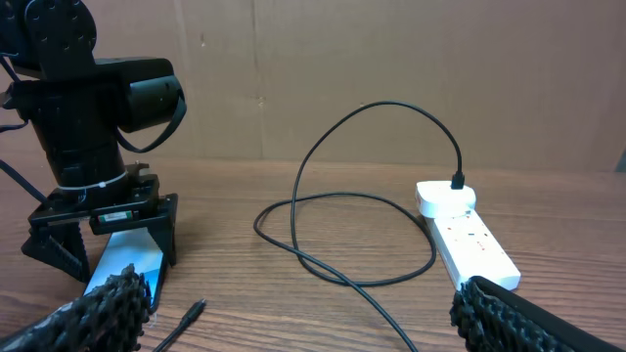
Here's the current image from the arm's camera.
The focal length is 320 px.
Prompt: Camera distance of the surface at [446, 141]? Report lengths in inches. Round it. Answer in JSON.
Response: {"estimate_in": 23}

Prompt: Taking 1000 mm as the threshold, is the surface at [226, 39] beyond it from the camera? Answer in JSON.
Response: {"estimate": false}

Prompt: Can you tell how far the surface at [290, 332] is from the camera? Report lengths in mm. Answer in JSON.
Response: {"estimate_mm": 287}

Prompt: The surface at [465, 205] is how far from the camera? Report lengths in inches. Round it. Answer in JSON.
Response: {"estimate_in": 15}

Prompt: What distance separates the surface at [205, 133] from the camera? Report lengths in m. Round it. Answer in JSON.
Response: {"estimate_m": 0.65}

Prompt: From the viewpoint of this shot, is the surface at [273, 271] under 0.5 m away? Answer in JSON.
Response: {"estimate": true}

